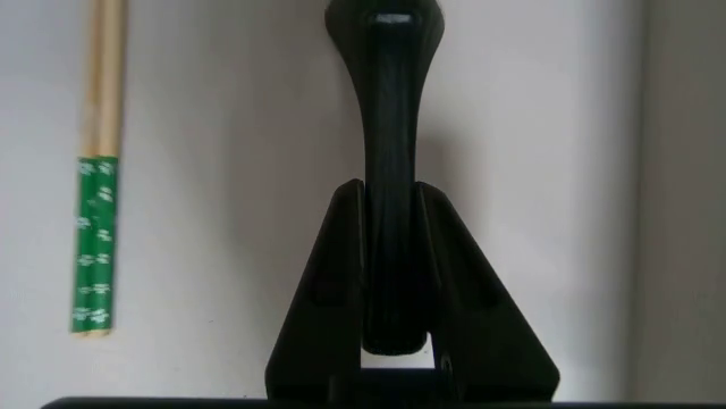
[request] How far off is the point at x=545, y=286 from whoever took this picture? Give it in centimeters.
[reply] That's 18.4 cm.
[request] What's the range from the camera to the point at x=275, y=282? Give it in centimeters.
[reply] Around 18.1 cm.
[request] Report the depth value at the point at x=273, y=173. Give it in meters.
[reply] Close to 0.179 m.
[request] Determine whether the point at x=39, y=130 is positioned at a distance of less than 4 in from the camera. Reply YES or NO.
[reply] NO.
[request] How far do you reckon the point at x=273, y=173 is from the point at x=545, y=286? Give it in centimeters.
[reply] About 14.5 cm, straight-line.
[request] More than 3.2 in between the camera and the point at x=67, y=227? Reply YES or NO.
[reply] YES.
